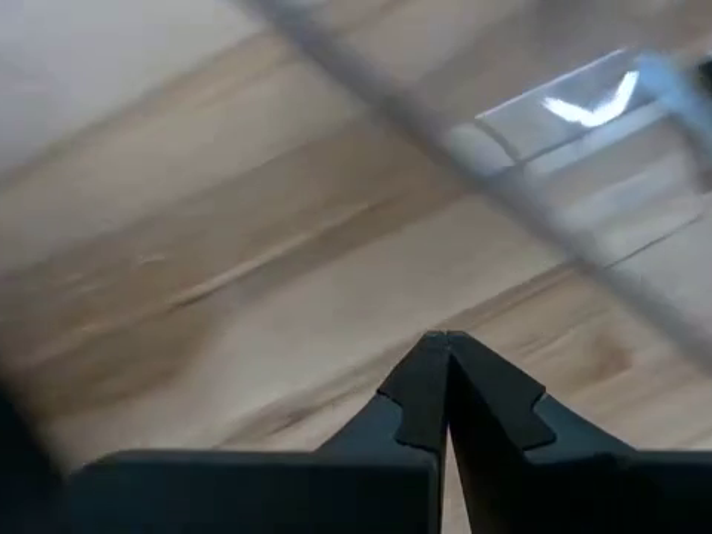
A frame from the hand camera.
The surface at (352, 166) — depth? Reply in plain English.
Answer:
The distance between the camera and the surface at (352, 166) comes out to 15.0 cm.
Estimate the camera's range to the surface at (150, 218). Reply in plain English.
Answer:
Looking through the camera, the surface at (150, 218) is about 15.7 cm away.
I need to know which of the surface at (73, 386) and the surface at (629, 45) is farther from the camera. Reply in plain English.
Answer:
Comparing the surface at (73, 386) with the surface at (629, 45), the object at greater depth is the surface at (73, 386).
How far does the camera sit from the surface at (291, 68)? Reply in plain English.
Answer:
The estimated depth of the surface at (291, 68) from the camera is 14.6 cm.
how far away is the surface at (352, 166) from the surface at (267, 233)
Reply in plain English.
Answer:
The surface at (267, 233) and the surface at (352, 166) sit about 3.4 cm from each other.
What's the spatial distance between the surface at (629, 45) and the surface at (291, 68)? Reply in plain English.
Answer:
From the surface at (629, 45) to the surface at (291, 68) it is 10.3 cm.
